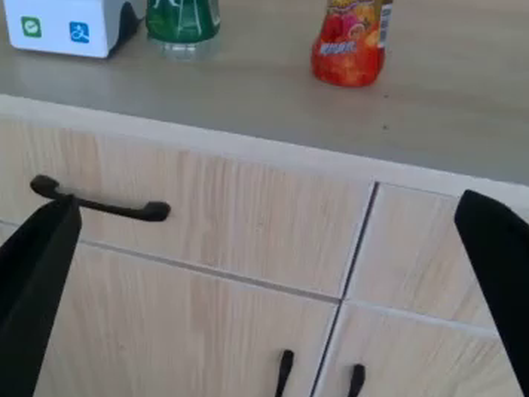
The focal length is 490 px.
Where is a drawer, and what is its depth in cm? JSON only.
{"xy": [265, 220], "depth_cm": 41.8}
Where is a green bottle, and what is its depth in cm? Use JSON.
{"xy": [183, 20], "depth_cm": 42.6}
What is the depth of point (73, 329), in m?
0.647
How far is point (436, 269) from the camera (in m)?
0.418
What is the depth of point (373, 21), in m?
0.392
